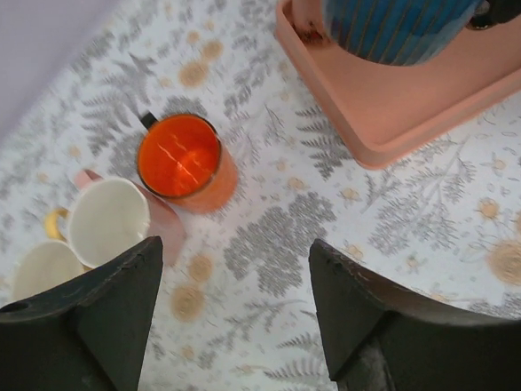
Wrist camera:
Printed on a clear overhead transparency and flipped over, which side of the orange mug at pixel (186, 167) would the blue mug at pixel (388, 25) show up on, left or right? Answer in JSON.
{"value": "left"}
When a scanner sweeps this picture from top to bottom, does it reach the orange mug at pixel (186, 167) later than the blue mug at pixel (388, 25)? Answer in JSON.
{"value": "yes"}
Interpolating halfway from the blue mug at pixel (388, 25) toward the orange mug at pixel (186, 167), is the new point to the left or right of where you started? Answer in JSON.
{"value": "left"}
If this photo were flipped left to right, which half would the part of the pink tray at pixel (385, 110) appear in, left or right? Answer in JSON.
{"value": "left"}
